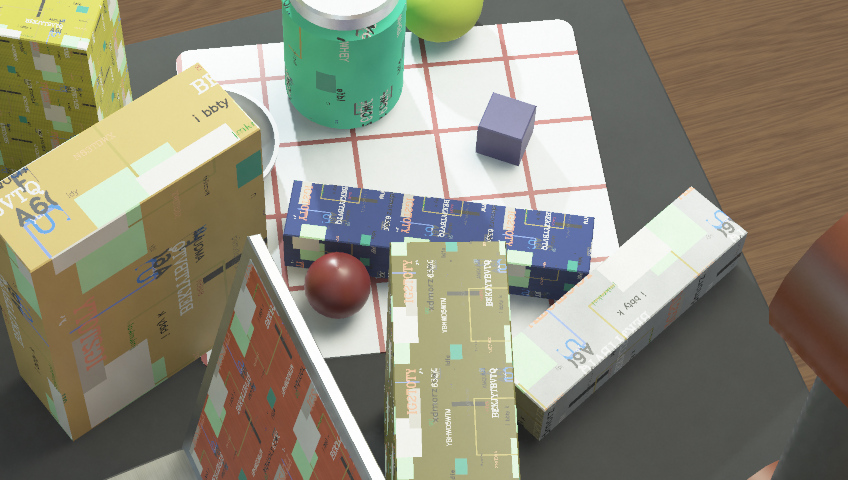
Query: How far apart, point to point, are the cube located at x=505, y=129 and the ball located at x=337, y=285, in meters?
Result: 0.17
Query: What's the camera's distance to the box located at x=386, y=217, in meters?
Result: 1.31
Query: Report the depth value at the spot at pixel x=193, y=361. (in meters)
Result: 1.30
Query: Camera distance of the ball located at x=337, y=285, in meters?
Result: 1.29
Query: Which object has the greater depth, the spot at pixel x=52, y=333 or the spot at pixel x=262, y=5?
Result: spot at pixel x=262, y=5
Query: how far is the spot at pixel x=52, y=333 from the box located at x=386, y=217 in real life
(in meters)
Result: 0.26
